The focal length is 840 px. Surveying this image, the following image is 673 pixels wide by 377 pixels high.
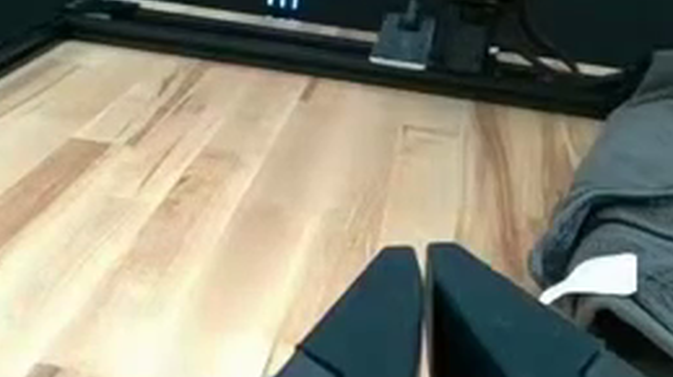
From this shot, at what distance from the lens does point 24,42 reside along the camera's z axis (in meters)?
0.718

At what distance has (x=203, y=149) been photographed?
580mm

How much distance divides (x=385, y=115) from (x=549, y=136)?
13.5cm

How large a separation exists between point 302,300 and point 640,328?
0.525 ft

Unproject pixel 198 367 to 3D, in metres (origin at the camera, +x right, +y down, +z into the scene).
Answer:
(-0.059, 0.077, 0.369)

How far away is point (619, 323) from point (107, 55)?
0.512 metres

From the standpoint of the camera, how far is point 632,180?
0.485 m

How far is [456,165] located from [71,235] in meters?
0.278

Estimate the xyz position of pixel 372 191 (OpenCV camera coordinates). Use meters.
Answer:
(0.024, 0.001, 0.550)

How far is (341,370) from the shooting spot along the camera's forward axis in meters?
0.070

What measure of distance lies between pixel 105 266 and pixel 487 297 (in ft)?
1.214

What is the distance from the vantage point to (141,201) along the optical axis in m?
0.501

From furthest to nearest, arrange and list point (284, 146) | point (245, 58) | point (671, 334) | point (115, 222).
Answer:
1. point (245, 58)
2. point (284, 146)
3. point (115, 222)
4. point (671, 334)

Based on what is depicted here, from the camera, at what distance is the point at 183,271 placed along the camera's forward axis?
0.437 meters

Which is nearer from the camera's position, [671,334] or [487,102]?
[671,334]

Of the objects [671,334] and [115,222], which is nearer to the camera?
[671,334]

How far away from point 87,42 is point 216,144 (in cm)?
25.3

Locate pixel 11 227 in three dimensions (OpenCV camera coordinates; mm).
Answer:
(-174, 20, 456)

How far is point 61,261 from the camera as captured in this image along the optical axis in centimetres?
43.2

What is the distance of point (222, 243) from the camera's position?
1.531 feet

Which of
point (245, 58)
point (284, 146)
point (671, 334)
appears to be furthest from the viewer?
point (245, 58)

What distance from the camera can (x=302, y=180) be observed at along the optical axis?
55.4cm

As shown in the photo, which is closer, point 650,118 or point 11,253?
point 11,253
